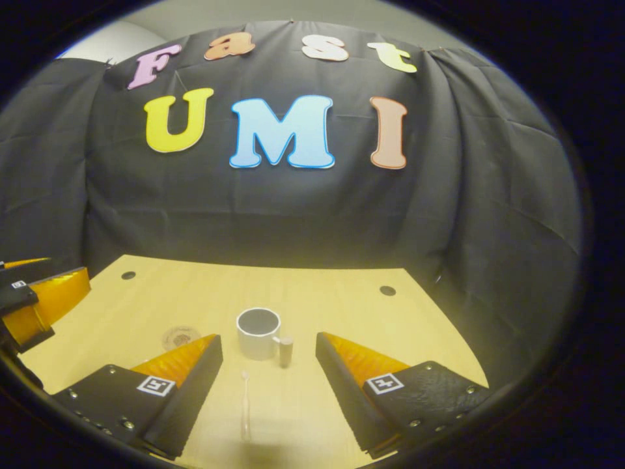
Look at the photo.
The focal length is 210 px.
**Question:** Estimate the distance from the camera to pixel (186, 230). Report lengths in cm.
**Answer:** 69.1

**Question:** What distance is pixel (346, 163) from the camera at? Report lengths in cm.
**Answer:** 70.2

**Question:** What's the depth to pixel (386, 345)? Report lengths in cm.
**Answer:** 39.1

**Question:** farther from camera: pixel (245, 283) or pixel (181, 330)?
**Answer:** pixel (245, 283)

**Question:** Give the depth of pixel (214, 212) relative to the camera. Report lengths in cm.
**Answer:** 68.9

